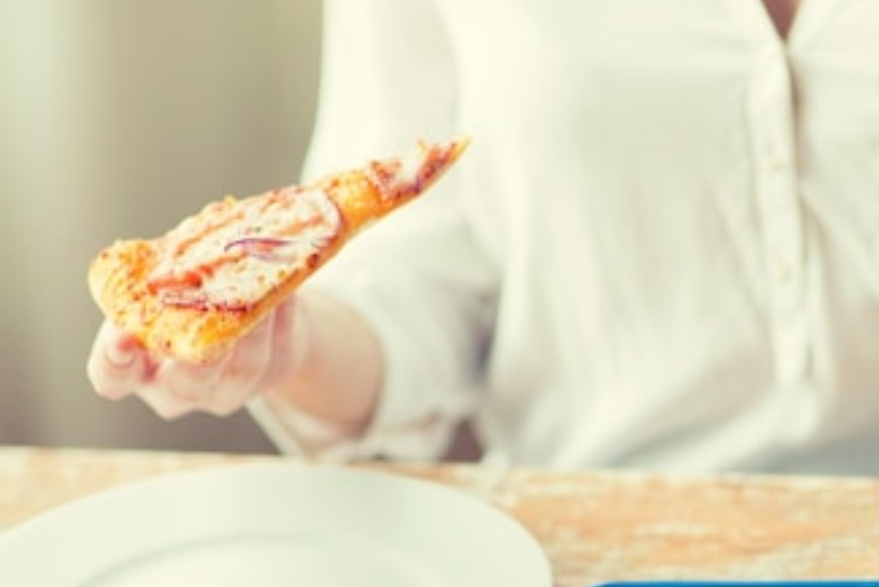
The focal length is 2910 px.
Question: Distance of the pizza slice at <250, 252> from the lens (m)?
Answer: 1.081 m

